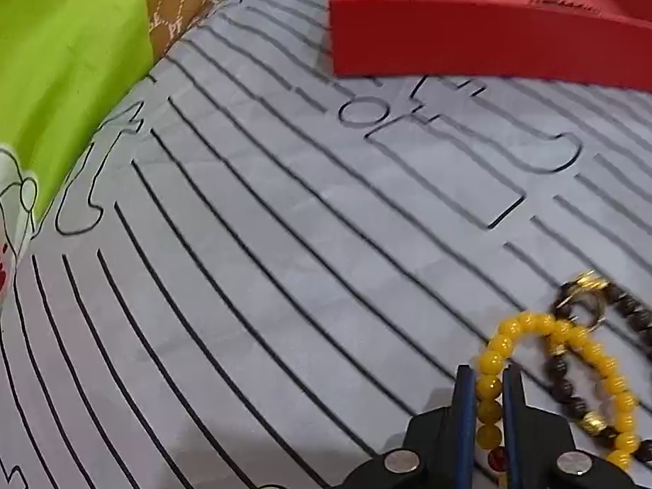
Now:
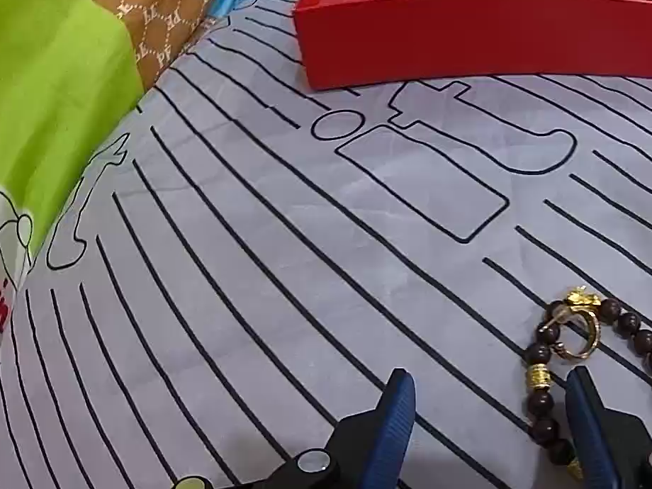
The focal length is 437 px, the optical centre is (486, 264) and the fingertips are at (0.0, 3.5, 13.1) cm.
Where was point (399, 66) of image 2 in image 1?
[421, 62]
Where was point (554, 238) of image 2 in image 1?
[564, 229]
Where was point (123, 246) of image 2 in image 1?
[147, 214]
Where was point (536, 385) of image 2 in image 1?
[553, 353]
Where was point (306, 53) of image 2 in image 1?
[336, 42]
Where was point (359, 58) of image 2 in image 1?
[386, 51]
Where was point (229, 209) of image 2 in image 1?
[262, 184]
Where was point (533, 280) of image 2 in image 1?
[548, 265]
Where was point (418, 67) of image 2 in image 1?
[438, 64]
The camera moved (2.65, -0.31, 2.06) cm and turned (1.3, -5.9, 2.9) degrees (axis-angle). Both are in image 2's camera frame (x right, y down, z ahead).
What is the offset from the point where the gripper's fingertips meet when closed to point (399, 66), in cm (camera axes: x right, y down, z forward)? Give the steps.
Match in image 1: (421, 62)
Lens distortion: significant, but it mostly cancels in the depth
Without the rotation = (421, 62) rotated by (-1.3, 5.9, -2.9) degrees = (457, 78)
Disparity in x = 457 - 399 = 58 px
Pixels from centre = 457 - 486 = -29 px
Depth = (focal length * move right - pixels from centre * move ahead) / disparity = (437 * 2.65 - (-29) * 2.06) / 58 = (1158.05 - (-59.74)) / 58 = 1217.79 / 58 = 21.0 cm
Right of the camera: about -4.6 cm
Down from the camera: about -10.4 cm
Offset = (right, down, depth) - fingertips = (-4.6, -10.4, 21.0) - (0.0, 3.5, 13.1) = (-4.6, -13.9, 7.9) cm
If I closed now, would that point be between the fingertips? no
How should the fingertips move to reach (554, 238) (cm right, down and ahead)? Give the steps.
Match in image 1: (564, 229)
Lens distortion: small
Without the rotation = (564, 229) rotated by (-1.3, 5.9, -2.9) degrees = (610, 233)
Disparity in x = 610 - 554 = 56 px
Pixels from centre = 610 - 486 = 124 px
Depth = (focal length * move right - pixels from centre * move ahead) / disparity = (437 * 2.65 - 124 * 2.06) / 56 = (1158.05 - 255.44) / 56 = 902.61 / 56 = 16.1 cm
Right of the camera = (x - centre x) * depth / focal length = (554 - 486) * 16.1 / 437 = 2.5 cm
Down from the camera = (y - centre y) * depth / focal length = (238 - 264) * 16.1 / 437 = -1.0 cm
Offset = (right, down, depth) - fingertips = (2.5, -1.0, 16.1) - (0.0, 3.5, 13.1) = (2.5, -4.5, 3.0) cm
If I closed now, would that point be between the fingertips? no
